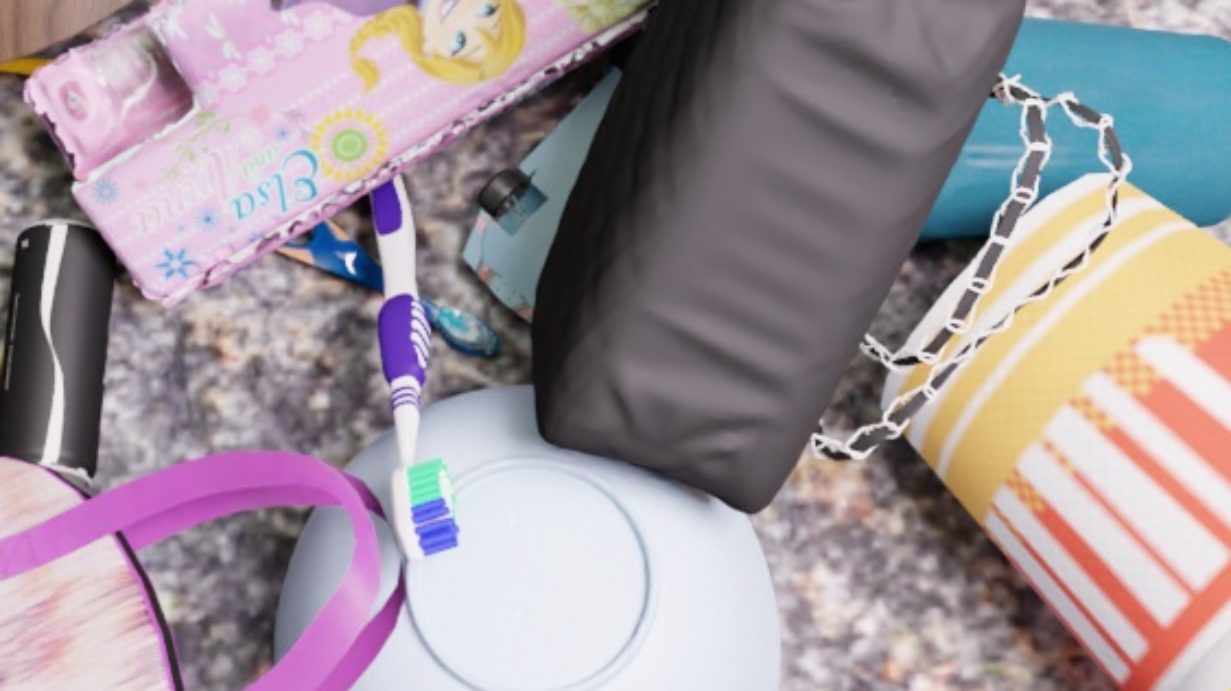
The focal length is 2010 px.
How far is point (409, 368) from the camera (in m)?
0.57
